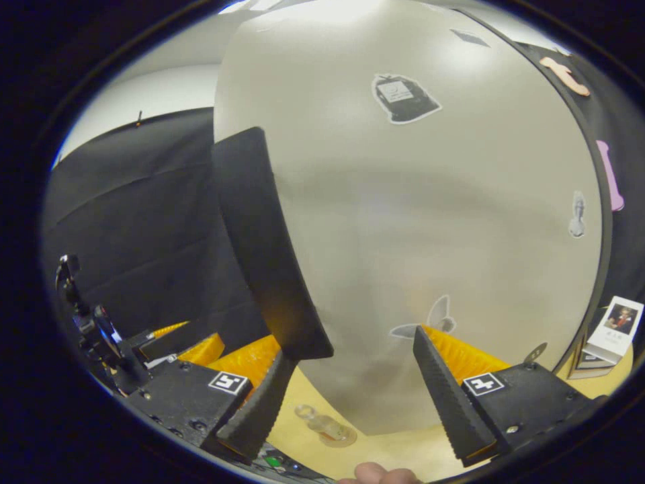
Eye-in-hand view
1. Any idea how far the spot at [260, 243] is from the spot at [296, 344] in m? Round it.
0.07
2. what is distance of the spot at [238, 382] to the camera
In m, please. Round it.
0.07
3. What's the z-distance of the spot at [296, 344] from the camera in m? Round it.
0.12
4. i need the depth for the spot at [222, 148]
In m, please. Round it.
0.10
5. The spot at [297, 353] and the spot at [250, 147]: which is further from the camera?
spot at [297, 353]
